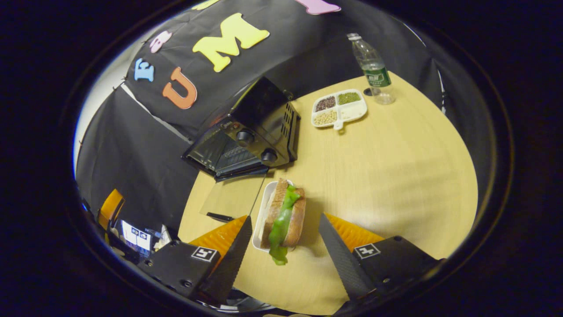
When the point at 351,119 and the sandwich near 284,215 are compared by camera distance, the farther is the point at 351,119.
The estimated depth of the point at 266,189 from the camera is 12 inches.
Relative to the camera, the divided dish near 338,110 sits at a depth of 13 inches.
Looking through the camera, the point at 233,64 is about 19 inches away.
